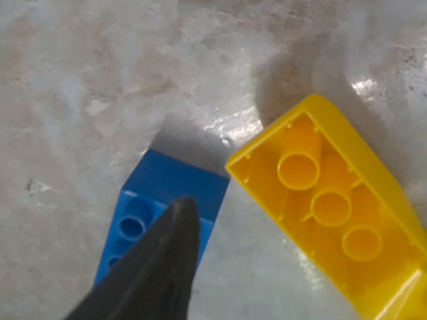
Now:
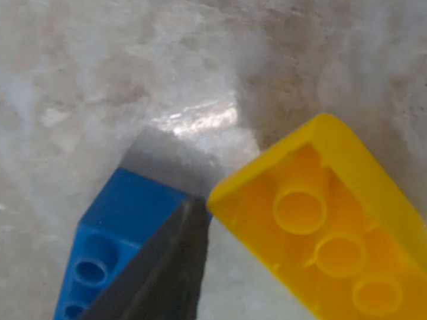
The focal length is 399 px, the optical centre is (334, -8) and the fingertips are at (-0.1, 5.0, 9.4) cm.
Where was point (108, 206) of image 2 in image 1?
[143, 177]
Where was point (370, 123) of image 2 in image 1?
[354, 105]
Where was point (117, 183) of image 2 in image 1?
[148, 162]
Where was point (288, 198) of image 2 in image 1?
[289, 160]
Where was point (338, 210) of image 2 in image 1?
[329, 169]
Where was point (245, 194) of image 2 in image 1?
[255, 158]
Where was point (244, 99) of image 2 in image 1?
[252, 88]
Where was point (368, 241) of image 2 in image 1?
[353, 194]
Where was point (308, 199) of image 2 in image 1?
[305, 160]
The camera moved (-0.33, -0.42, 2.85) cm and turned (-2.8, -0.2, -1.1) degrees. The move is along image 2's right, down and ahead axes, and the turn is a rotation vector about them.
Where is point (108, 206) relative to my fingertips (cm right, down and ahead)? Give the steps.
In image 1: (143, 177)
Lens distortion: small
Corrected for the turn = (143, 177) rotated by (2.8, 0.2, 1.1) degrees = (145, 150)
Disparity in y = 150 - 206 = -56 px
Pixels from centre = 150 - (-8) = 158 px
Depth = (focal length × move down - pixels from centre × move ahead) / disparity = (399 × (-0.42) - 158 × 2.85) / (-56) = (-167.58 - 450.3) / (-56) = -617.88 / (-56) = 11.0 cm
Right of the camera ≈ -6.2 cm
Down from the camera ≈ 5.5 cm
From the fingertips = (right, down, depth) - fingertips = (-6.2, 5.5, 11.0) - (-0.1, 5.0, 9.4) = (-6.1, 0.5, 1.6) cm
If I closed now, would that point be between the fingertips? no
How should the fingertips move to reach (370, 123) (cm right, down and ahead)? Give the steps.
In image 1: (354, 105)
Lens distortion: small
Corrected for the turn = (354, 105) rotated by (2.8, 0.2, 1.1) degrees = (353, 85)
Disparity in y = 85 - 123 = -38 px
Pixels from centre = 85 - (-8) = 93 px
Depth = (focal length × move down - pixels from centre × move ahead) / disparity = (399 × (-0.42) - 93 × 2.85) / (-38) = (-167.58 - 265.05) / (-38) = -432.63 / (-38) = 11.4 cm
Right of the camera ≈ 1.0 cm
Down from the camera ≈ 3.5 cm
From the fingertips = (right, down, depth) - fingertips = (1.0, 3.5, 11.4) - (-0.1, 5.0, 9.4) = (1.1, -1.5, 2.0) cm
If I closed now, would that point be between the fingertips? no
